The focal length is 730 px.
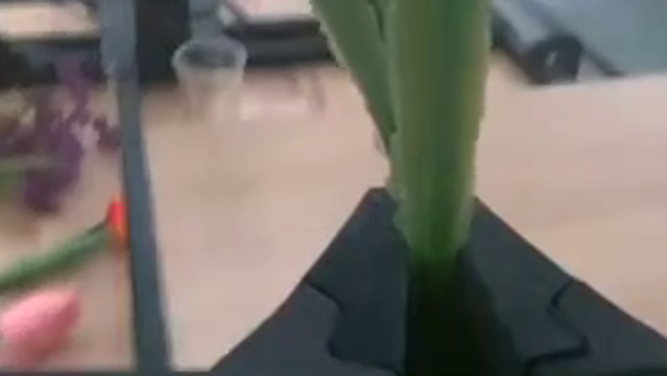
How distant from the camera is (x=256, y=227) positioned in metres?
0.335

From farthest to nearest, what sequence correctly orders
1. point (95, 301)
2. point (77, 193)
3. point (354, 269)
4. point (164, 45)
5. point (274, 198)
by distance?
point (164, 45) → point (77, 193) → point (95, 301) → point (274, 198) → point (354, 269)

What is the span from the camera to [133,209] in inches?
11.39

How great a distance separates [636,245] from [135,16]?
0.496 metres

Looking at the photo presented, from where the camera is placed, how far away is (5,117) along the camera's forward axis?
2.012ft

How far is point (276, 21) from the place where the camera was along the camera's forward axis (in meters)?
0.776

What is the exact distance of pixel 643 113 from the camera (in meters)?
0.446

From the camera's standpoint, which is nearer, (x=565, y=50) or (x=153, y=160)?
(x=153, y=160)

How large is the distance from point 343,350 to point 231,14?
0.749 metres

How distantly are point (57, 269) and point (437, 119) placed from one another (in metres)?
0.462

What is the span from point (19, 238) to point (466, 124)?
0.495 meters

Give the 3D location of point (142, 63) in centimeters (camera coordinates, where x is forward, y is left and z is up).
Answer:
(67.5, 18.2, 11.8)

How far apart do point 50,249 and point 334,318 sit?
486 mm

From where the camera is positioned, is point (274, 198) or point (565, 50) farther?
point (565, 50)

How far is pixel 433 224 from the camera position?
8.7cm

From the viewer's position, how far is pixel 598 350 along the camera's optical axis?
0.063 metres

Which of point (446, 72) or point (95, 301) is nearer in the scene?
point (446, 72)

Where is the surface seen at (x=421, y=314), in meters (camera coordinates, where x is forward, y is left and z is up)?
(0.089, -0.011, -0.015)

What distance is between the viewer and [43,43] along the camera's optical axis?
675mm

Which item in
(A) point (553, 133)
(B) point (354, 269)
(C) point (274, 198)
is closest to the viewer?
(B) point (354, 269)

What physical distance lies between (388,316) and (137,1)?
2.121ft

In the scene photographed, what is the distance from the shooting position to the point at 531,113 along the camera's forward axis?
1.428ft

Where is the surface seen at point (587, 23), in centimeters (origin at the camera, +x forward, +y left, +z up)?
(281.6, -101.4, 65.7)
